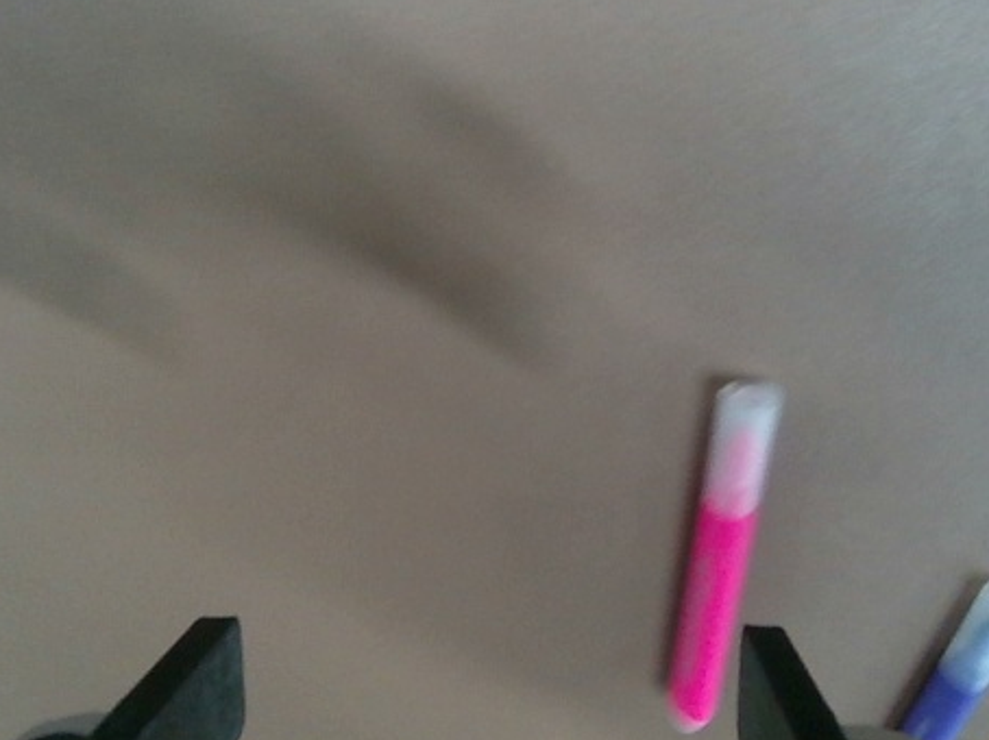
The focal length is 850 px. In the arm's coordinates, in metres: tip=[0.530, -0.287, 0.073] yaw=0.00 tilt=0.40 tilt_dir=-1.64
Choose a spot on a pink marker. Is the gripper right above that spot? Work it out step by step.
Pink marker: pixel (748, 408)
Where the gripper would land: (514, 446)
Error right in the image ~ 0.062 m
Error up in the image ~ 0.016 m
Image right, in the arm's axes = (cos(yaw), sin(yaw)) = (cos(0.00), sin(0.00)) = (1.000, 0.000)
Image up, in the arm's axes = (-sin(yaw), cos(yaw)) = (0.000, 1.000)
Move = error right * image right + error up * image up = 0.062 * (1.000, 0.000) + 0.016 * (0.000, 1.000) = (0.062, 0.016) m
New position = tip + move = (0.530, -0.287) + (0.062, 0.016) = (0.592, -0.271) m
Distance to move = sqrt(0.062**2 + 0.016**2) = 0.064 m
Lined up (within 0.02 m)? 0.064 >= 0.02, so no
